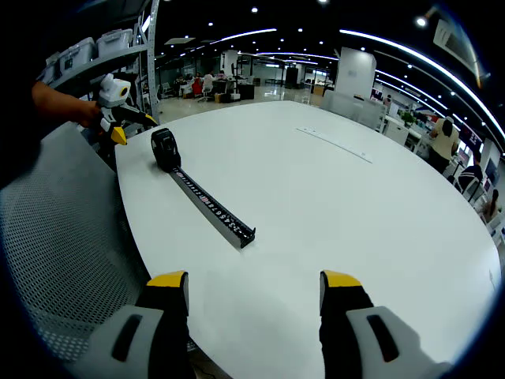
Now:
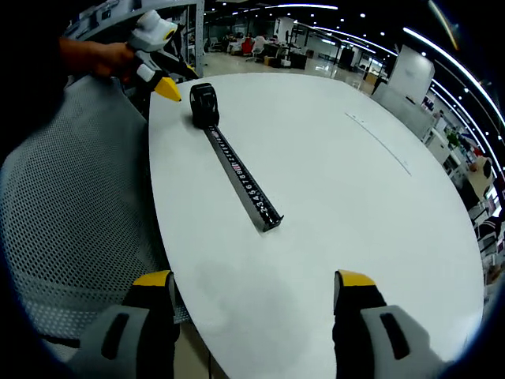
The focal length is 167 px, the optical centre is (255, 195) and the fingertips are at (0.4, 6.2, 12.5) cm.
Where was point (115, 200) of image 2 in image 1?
[98, 252]
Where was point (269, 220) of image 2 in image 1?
[243, 236]
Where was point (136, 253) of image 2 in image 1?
[125, 294]
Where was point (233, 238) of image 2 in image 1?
[215, 260]
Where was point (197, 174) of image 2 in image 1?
[170, 212]
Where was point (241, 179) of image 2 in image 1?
[211, 208]
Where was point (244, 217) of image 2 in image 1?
[220, 239]
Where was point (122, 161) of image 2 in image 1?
[101, 212]
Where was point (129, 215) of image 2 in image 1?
[112, 266]
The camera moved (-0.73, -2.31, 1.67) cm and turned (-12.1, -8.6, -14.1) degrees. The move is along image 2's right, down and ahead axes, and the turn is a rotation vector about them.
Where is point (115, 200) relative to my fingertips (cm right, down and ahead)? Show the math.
In image 1: (98, 252)
Lens distortion: too large to triangulate
Depth: about 15.8 cm
Right of the camera: about -17.8 cm
Down from the camera: about 0.6 cm
Offset = (right, down, depth) - fingertips = (-17.8, 0.6, 15.8) - (0.4, 6.2, 12.5) = (-18.2, -5.6, 3.3) cm
Is that point where the fingertips would close? no
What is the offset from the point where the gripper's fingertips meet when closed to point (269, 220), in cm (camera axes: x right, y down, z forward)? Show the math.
In image 1: (243, 236)
Lens distortion: small
Corrected for the turn = (243, 236) rotated by (12.1, 8.6, 14.1) degrees = (263, 199)
Disparity in y = 199 - 220 = -21 px
Pixels from centre = 199 - 195 = 4 px
Depth = (focal length * move down - pixels from centre * move ahead) / disparity = (167 * (-2.31) - 4 * 1.67) / (-21) = (-385.77 - 6.68) / (-21) = -392.45 / (-21) = 18.7 cm
Right of the camera = (x - centre x) * depth / focal length = (269 - 255) * 18.7 / 167 = 1.6 cm
Down from the camera = (y - centre y) * depth / focal length = (220 - 195) * 18.7 / 167 = 2.8 cm
Offset = (right, down, depth) - fingertips = (1.6, 2.8, 18.7) - (0.4, 6.2, 12.5) = (1.2, -3.4, 6.2) cm
Is that point where the fingertips would close? no
